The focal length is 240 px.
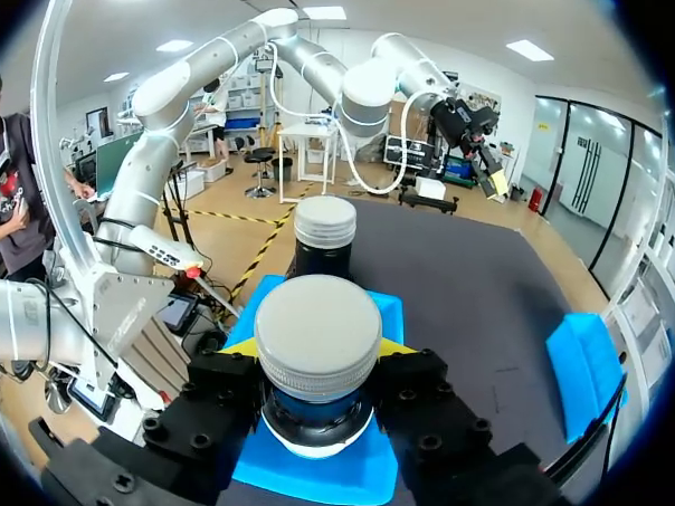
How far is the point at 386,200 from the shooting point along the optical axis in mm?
2646

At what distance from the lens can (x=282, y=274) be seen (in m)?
1.490

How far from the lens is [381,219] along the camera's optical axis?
58.2 cm

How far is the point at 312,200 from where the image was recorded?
15.2cm

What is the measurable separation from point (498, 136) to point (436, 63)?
186.0 cm

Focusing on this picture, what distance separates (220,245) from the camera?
5.501 feet

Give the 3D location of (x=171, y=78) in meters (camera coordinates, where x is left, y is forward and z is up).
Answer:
(0.327, 0.283, 0.350)

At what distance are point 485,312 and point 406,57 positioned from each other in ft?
1.607

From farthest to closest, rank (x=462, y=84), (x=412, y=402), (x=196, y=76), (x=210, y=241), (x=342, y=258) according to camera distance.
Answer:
(x=462, y=84) → (x=210, y=241) → (x=196, y=76) → (x=342, y=258) → (x=412, y=402)

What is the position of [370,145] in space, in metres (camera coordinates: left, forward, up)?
(-0.591, 3.829, 1.880)

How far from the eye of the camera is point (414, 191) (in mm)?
2514

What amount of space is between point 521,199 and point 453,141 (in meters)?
4.751

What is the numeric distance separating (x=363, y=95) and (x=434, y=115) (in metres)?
0.132

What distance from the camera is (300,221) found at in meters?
0.141

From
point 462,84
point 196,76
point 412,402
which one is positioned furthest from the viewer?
point 462,84

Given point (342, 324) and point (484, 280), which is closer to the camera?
point (342, 324)

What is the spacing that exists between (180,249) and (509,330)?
2.012 ft

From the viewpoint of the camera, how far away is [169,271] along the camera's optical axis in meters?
1.349

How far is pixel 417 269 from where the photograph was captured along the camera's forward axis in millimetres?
437

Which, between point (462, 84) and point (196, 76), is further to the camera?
point (462, 84)

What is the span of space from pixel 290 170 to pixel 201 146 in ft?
7.238

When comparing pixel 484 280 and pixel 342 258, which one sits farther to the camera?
pixel 484 280

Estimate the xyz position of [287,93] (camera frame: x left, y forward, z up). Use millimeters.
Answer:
(852, 3426, 2833)
